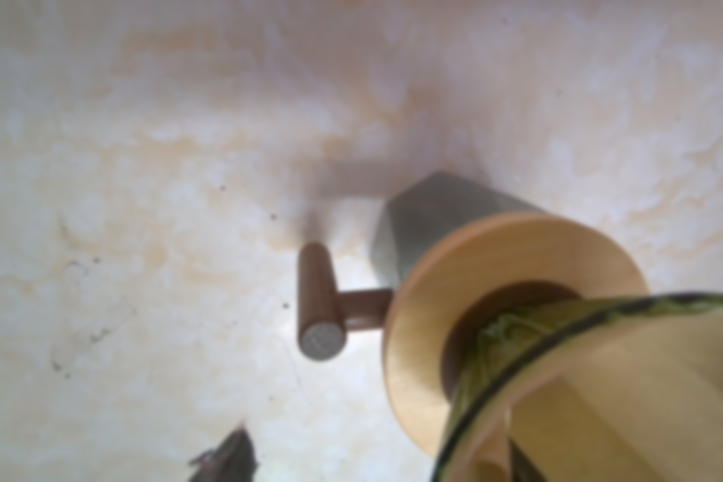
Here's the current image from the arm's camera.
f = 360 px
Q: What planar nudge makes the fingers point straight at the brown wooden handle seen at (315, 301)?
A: left 1.8 cm and up 0.5 cm
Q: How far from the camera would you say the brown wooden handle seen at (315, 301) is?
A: 14.5 cm
